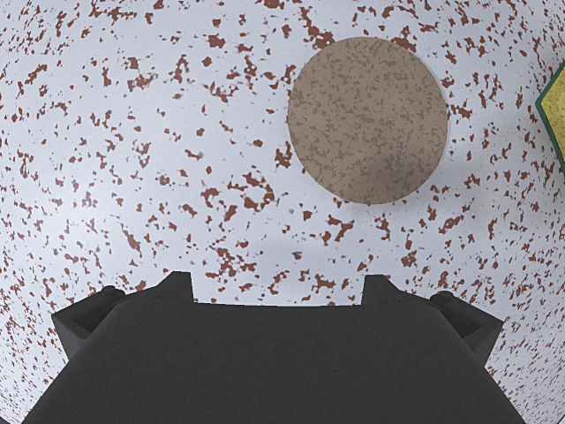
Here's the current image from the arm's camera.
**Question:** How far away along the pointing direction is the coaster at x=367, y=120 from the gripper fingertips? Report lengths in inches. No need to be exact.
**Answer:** Roughly 3 in.

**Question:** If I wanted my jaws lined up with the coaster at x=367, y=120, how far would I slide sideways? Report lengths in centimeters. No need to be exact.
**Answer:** That's 5 cm to the right.

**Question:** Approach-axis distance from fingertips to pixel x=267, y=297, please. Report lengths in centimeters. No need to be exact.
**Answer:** Estimated 7 cm.

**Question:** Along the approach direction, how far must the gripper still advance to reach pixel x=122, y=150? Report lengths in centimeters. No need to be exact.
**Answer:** 7 cm in the pointing direction.

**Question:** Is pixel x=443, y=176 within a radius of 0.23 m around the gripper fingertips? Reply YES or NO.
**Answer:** YES.

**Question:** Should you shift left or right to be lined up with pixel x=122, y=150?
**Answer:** Easy: left.

